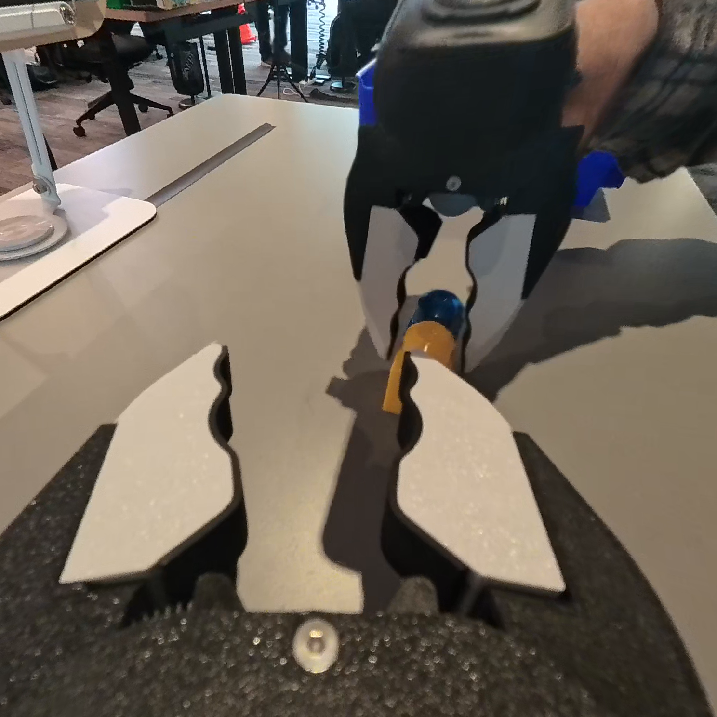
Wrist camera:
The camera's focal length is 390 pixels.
the point at (285, 572) depth estimate: 175 mm.
the point at (429, 561) observed depth: 67 mm.
camera-to-point at (190, 414) distance: 89 mm.
camera depth of the point at (19, 374): 240 mm.
